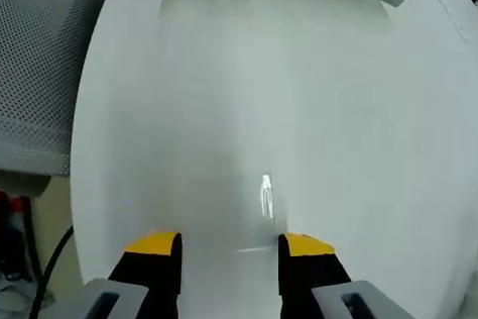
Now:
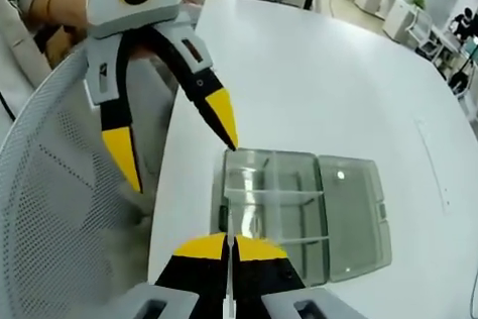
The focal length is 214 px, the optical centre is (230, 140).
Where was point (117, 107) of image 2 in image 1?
moved
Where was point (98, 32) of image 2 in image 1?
out of view
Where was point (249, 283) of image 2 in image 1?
on the gripper
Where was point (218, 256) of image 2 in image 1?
on the gripper
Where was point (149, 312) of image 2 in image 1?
on the gripper
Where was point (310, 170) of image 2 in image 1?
out of view
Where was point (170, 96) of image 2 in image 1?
out of view
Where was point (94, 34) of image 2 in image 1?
out of view
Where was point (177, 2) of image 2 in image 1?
out of view
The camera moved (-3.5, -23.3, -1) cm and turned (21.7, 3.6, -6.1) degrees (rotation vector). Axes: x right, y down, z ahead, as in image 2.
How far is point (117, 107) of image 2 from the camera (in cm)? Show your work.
In image 1: it moved, so can't triangulate
Estimated depth ≈ 13.6 cm
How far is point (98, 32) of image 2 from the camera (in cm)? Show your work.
In image 1: out of view, so can't triangulate
Estimated depth ≈ 12.7 cm
